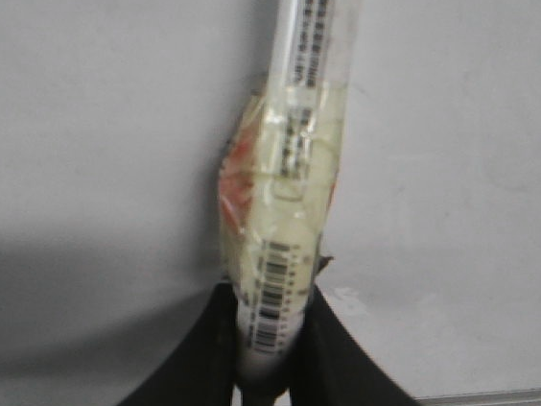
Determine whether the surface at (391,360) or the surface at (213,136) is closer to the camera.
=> The surface at (213,136).
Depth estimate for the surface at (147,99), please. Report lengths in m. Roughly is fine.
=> Around 0.10 meters.
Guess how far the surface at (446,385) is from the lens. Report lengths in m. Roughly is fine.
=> Around 0.16 meters.
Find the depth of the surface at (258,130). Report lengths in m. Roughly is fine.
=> Around 0.09 meters.
